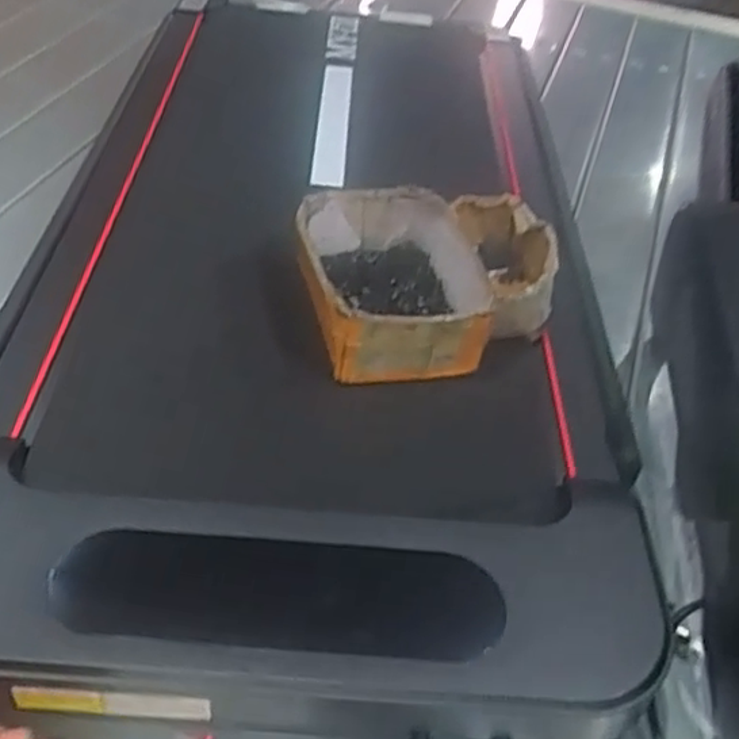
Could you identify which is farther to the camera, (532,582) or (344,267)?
(344,267)

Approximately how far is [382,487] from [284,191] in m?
0.99

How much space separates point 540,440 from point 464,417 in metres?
0.06

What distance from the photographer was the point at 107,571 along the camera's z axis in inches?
19.87

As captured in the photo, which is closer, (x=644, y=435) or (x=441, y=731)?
(x=441, y=731)

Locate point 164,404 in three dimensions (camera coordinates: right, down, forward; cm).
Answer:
(-15.8, 2.7, 64.6)

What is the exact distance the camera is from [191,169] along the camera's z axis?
1.56 metres

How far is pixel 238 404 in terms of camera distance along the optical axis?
0.66m

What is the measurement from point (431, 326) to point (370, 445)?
0.11m

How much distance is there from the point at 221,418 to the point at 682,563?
1.298ft

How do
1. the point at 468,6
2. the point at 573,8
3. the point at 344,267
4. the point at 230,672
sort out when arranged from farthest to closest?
the point at 468,6 > the point at 573,8 > the point at 344,267 > the point at 230,672

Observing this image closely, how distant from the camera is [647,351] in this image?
88.2cm

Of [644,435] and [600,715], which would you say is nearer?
[600,715]

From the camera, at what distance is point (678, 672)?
0.62 metres

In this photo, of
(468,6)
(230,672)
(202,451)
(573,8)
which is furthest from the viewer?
(468,6)

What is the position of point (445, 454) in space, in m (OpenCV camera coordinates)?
(0.062, 0.068, 0.679)

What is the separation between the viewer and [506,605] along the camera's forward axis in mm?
514

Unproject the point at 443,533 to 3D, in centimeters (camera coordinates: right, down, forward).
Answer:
(4.8, 10.7, 54.8)

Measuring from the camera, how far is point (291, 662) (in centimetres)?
47.7

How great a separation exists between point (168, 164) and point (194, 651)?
122.5cm

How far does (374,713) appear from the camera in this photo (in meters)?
0.48

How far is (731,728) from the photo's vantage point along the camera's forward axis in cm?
53.7
